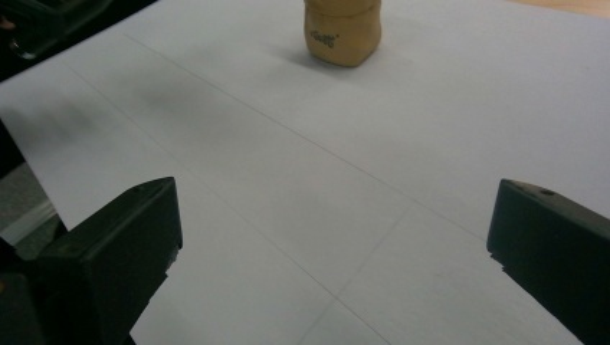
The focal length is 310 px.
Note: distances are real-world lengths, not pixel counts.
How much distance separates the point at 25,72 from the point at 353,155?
508 millimetres

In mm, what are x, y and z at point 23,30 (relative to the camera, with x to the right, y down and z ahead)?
(-222, -112, 246)

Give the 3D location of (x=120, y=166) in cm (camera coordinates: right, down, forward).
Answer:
(-18.4, -0.6, 31.1)

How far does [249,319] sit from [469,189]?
0.602ft

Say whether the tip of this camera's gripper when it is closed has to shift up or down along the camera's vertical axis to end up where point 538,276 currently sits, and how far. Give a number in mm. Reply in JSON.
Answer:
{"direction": "down", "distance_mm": 19}

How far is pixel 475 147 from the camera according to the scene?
255 millimetres

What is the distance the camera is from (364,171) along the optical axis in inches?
10.19

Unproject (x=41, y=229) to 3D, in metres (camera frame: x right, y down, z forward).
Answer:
(-0.242, 0.053, 0.285)

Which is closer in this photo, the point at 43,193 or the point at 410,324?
the point at 410,324

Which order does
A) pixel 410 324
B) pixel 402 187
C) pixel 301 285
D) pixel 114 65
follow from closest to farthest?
pixel 410 324 < pixel 301 285 < pixel 402 187 < pixel 114 65

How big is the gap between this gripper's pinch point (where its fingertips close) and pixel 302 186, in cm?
14.9

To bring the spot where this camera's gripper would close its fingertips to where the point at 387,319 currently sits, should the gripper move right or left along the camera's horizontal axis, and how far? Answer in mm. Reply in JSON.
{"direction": "right", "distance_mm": 42}

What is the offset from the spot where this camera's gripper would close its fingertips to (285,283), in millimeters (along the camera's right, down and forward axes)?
(-22, 71, 103)

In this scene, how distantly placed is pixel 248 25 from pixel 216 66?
0.311 feet

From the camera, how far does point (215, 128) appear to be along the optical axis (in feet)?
1.05

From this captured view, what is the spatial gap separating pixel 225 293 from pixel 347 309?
85 millimetres

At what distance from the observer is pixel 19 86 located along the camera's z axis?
436 millimetres

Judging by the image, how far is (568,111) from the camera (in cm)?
26.1

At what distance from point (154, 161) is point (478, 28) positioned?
37.7 cm

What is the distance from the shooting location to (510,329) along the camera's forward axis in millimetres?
178

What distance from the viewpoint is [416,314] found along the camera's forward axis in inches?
7.52

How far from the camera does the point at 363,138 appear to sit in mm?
280

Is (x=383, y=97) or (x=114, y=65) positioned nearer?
(x=383, y=97)

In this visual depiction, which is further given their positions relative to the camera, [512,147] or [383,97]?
[383,97]

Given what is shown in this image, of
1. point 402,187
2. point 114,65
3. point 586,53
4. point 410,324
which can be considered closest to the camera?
point 410,324

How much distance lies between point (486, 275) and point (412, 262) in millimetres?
45

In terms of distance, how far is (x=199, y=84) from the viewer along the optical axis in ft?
1.22
